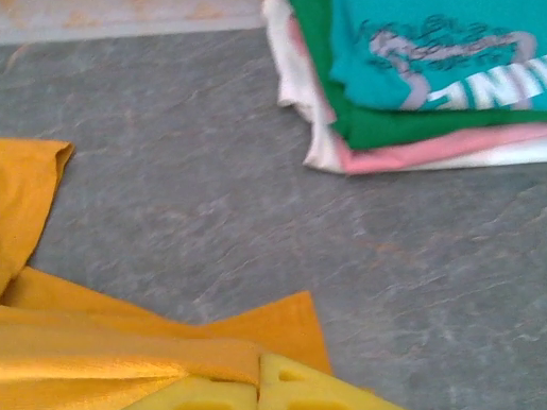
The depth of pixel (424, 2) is 37.2 cm.
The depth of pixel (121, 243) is 34.2 cm.
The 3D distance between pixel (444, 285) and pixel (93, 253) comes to 28.4 cm.
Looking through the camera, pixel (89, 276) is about 32.9 cm away.
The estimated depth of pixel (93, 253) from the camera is 33.8 cm.
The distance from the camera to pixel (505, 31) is 35.6 cm.
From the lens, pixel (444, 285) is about 32.8 cm away.
